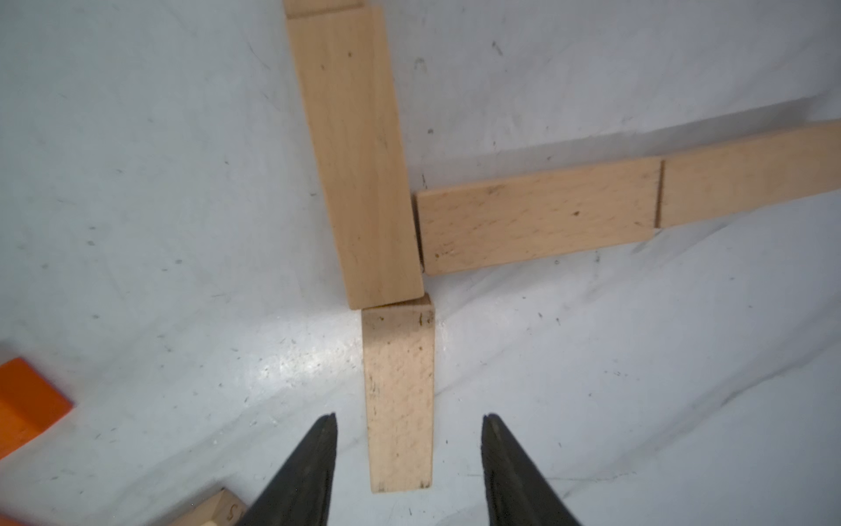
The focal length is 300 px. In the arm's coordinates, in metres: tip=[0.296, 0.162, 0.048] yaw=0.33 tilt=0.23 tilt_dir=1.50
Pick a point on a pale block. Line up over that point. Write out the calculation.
Pale block: at (397, 391)
Where the gripper would land: (405, 380)
Offset right in the image ≈ -0.004 m
Offset up in the image ≈ -0.004 m
Image right, in the arm's axes = (cos(yaw), sin(yaw)) = (cos(0.33), sin(0.33)) = (0.946, 0.324)
Image up, in the arm's axes = (-sin(yaw), cos(yaw)) = (-0.324, 0.946)
Move = offset right × image right + offset up × image up = -0.004 × (0.946, 0.324) + (-0.004) × (-0.324, 0.946) = (-0.002, -0.005) m
Goal = tip + move = (0.296, 0.162) + (-0.002, -0.005) = (0.294, 0.157) m
Length of the move = √((-0.002)² + (-0.005)²) = 0.005 m
Lined up to begin with (within 0.02 m)? 0.005 < 0.02, so yes
